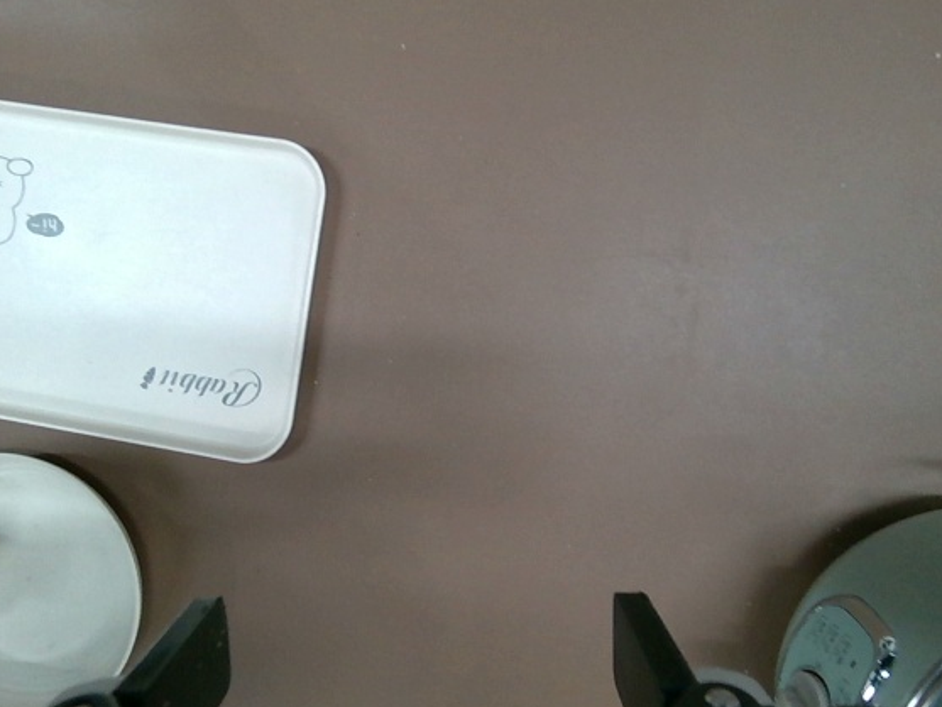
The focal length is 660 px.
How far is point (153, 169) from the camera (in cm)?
45.1
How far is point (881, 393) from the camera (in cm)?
42.0
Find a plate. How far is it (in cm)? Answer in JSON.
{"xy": [51, 623], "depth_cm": 47.4}
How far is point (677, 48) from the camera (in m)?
0.418
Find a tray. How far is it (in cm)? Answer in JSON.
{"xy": [115, 264], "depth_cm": 45.7}
